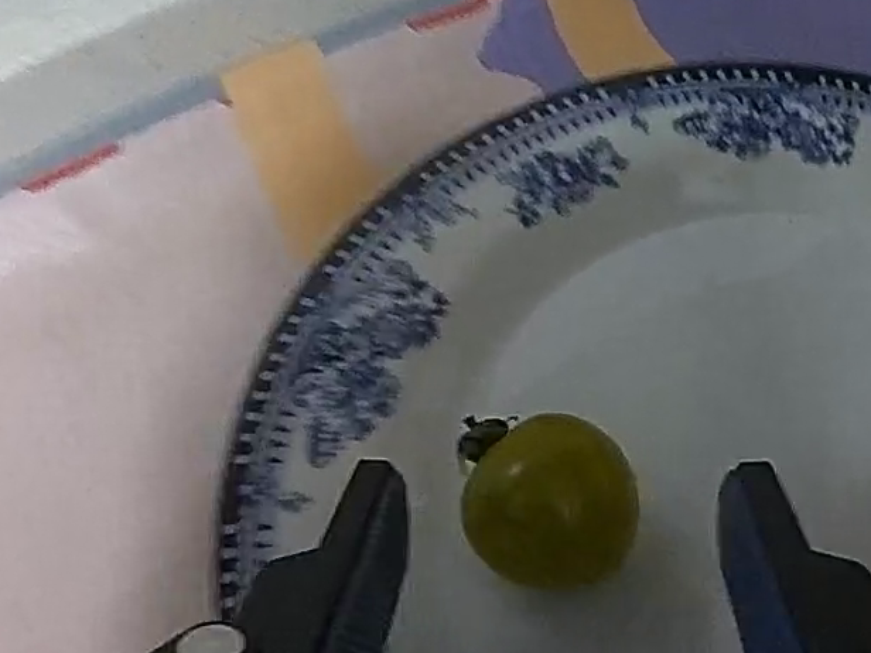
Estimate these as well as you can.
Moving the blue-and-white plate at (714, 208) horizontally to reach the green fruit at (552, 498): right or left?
left
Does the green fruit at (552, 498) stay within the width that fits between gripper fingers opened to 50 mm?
yes
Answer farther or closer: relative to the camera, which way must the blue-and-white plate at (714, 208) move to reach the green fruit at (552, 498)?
closer
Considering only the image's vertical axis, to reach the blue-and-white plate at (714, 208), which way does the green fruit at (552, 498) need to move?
up
